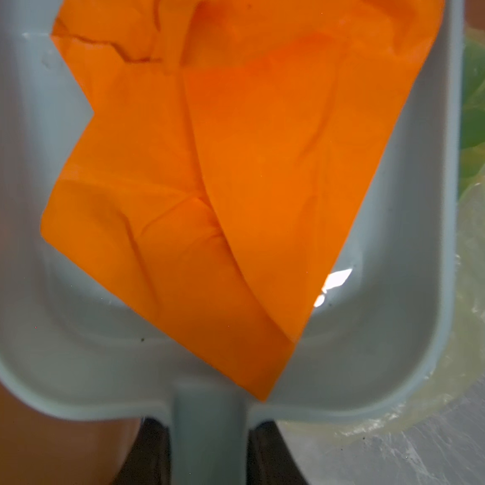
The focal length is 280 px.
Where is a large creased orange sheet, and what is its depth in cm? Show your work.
Pixel: (245, 84)
Endpoints: (67, 64), (364, 195)
Size in pixels = sqrt((364 - 67)**2 + (195 - 64)**2) = 325 px
Real size ~ 9.1 cm
Depth = focal length * real size / size in pixels = 280 * 9.1 / 325 = 7.8 cm
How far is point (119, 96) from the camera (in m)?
0.08
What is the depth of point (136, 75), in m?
0.08
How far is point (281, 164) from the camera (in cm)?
7.5
